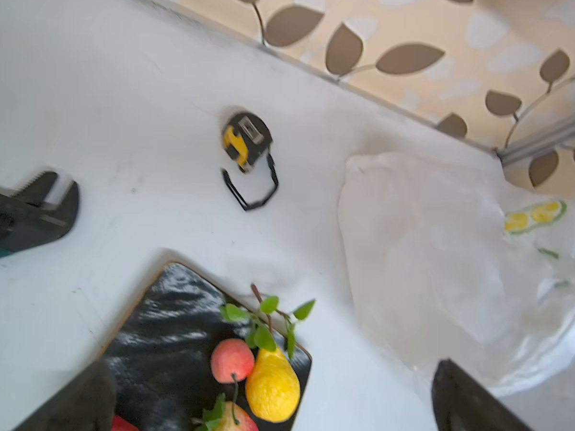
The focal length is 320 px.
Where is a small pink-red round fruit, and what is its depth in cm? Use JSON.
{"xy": [233, 357], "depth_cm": 30.8}
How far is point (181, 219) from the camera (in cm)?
37.6
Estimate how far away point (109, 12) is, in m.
0.421
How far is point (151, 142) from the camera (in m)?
0.390
